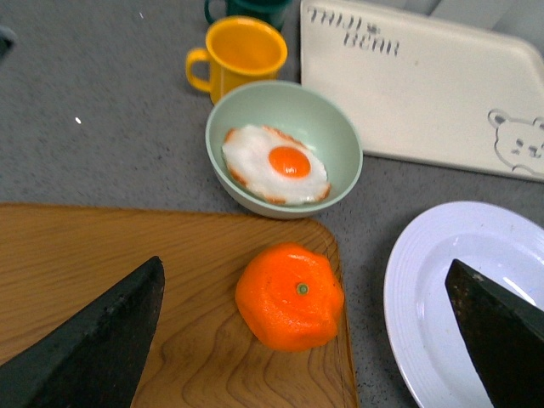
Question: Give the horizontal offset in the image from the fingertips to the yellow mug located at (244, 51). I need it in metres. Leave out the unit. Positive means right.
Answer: -0.037

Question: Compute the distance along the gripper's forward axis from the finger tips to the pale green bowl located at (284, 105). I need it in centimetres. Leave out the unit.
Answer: 24.8

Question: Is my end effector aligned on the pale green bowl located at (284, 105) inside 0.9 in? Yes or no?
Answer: yes

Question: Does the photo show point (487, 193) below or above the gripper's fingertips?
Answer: above

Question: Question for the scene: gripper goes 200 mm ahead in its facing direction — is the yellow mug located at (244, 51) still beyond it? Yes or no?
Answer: yes

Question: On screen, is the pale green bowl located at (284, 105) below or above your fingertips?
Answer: above

